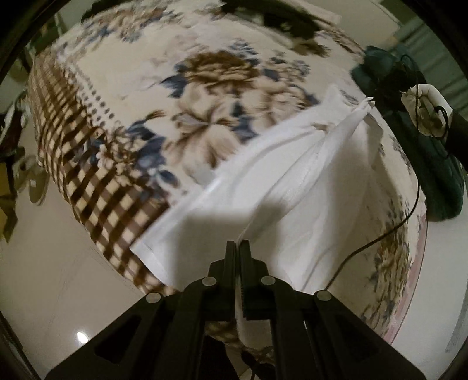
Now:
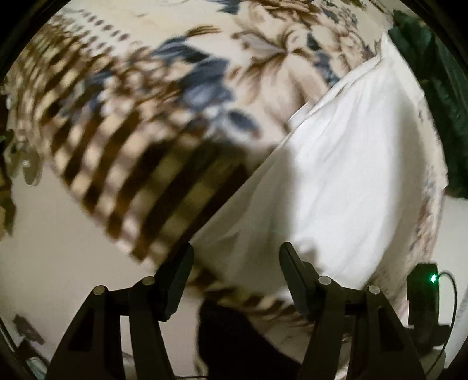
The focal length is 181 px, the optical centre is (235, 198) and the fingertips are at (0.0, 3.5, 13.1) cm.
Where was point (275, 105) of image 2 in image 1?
[192, 164]
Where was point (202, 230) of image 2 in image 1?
[140, 239]
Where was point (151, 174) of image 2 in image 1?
[118, 204]
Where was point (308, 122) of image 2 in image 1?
[212, 175]
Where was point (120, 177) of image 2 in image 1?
[102, 203]
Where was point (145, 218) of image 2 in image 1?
[112, 229]
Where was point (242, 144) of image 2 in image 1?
[166, 190]
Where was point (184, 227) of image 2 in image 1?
[131, 238]
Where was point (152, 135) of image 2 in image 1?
[120, 183]
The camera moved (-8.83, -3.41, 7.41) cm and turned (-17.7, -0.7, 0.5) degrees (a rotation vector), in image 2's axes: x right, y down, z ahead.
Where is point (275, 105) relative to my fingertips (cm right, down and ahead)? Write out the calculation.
In image 1: (192, 164)
Lens distortion: too large to triangulate
Estimated depth ≈ 13.1 cm
Right of the camera ≈ 3.3 cm
Down from the camera ≈ -7.6 cm
From the fingertips = (right, down, depth) - fingertips = (3.3, -7.6, 13.1) - (0.0, 3.5, 13.1) = (3.3, -11.1, 0.0) cm
Between the fingers? no
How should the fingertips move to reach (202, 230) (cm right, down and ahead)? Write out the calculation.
In image 1: (140, 239)
Lens distortion: too large to triangulate
Estimated depth ≈ 12.7 cm
Right of the camera = (x - centre x) · depth / focal length = (202 - 235) · 12.7 / 181 = -2.3 cm
Down from the camera = (y - centre y) · depth / focal length = (230 - 198) · 12.7 / 181 = 2.2 cm
From the fingertips = (right, down, depth) - fingertips = (-2.3, 2.2, 12.7) - (0.0, 3.5, 13.1) = (-2.3, -1.3, -0.4) cm
Between the fingers? maybe
